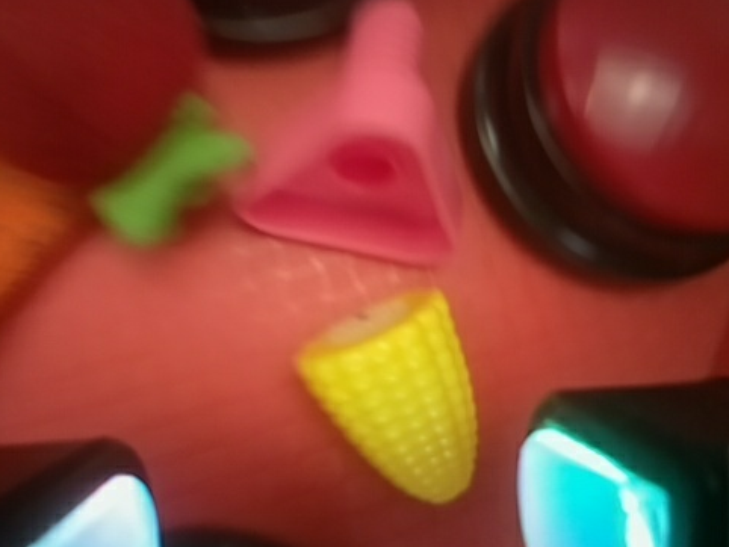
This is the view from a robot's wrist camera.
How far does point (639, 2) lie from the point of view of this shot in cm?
~10.6 cm
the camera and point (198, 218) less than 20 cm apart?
yep
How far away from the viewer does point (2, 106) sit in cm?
~7.4 cm
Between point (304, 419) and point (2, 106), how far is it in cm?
~8.4 cm
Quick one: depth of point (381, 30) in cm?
~10.9 cm
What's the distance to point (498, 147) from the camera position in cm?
~11.8 cm
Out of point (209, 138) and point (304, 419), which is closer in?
point (209, 138)
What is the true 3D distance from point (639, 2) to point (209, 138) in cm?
~9.6 cm
